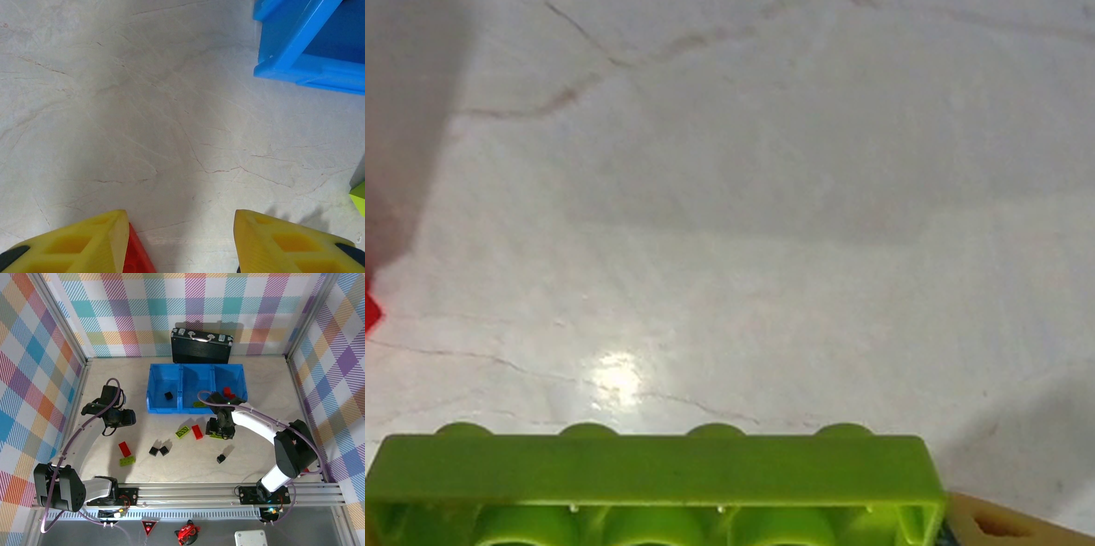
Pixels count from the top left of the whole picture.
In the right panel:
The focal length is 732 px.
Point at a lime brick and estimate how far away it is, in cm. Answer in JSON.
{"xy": [654, 544], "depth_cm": 9.0}
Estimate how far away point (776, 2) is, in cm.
11.8
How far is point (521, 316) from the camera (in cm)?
14.6
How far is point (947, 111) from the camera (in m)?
0.122
